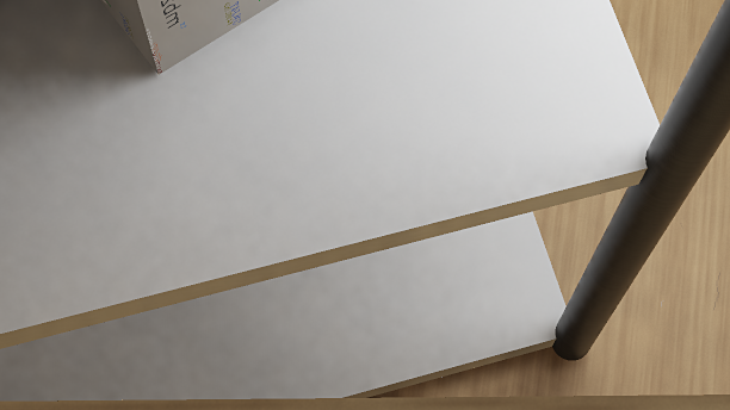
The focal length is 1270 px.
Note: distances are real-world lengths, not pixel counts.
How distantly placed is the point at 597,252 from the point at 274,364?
0.185 metres

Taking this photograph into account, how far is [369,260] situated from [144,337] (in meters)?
0.119

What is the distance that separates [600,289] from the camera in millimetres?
551

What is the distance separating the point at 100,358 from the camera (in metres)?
0.638

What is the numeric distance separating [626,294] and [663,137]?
260 millimetres

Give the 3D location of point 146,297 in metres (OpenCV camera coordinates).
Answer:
(-0.072, 0.031, 0.426)

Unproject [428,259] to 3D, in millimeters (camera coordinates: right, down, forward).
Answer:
(33, 28, 659)

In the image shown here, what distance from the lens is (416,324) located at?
646 millimetres

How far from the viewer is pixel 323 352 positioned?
64.0 centimetres

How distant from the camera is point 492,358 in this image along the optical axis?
64.4 centimetres

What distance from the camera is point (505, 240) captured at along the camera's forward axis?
2.177ft

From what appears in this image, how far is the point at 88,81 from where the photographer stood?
0.455m

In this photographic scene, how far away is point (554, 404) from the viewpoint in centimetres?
29.6

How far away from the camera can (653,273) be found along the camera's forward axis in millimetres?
673

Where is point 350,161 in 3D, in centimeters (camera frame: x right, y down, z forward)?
(-0.5, -1.5, 44.4)
